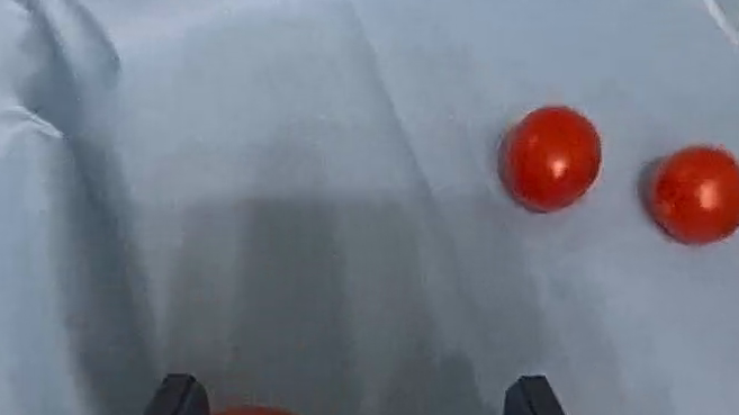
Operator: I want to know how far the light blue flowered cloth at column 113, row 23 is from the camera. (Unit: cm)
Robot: roughly 20.7 cm
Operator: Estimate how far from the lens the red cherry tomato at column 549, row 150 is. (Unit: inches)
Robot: roughly 6.8 in
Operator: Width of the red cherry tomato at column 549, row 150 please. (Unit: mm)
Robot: roughly 26 mm
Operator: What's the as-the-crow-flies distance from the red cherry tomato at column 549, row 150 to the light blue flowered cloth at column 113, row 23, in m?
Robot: roughly 0.141 m
